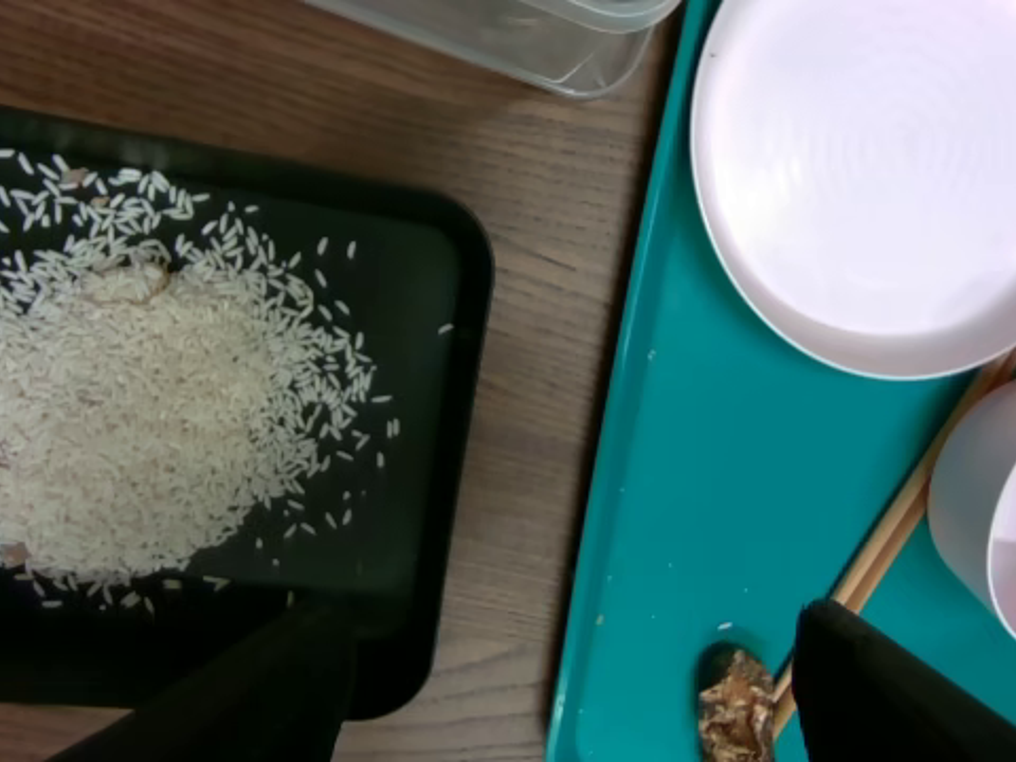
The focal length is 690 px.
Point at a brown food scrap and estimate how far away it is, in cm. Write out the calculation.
Position in the image: (733, 701)
Endpoints: (699, 704), (771, 704)
Apparent size = 771 - 699 = 72 px
Physical size ≈ 3.1 cm
Depth = focal length × physical size / apparent size = 690 × 3.1 / 72 = 29.7 cm
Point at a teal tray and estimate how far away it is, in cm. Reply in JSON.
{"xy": [760, 447], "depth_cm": 29.1}
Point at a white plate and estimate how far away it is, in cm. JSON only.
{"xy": [917, 128], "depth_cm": 27.6}
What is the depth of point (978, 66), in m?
0.275
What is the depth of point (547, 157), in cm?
25.9
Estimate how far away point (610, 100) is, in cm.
25.9
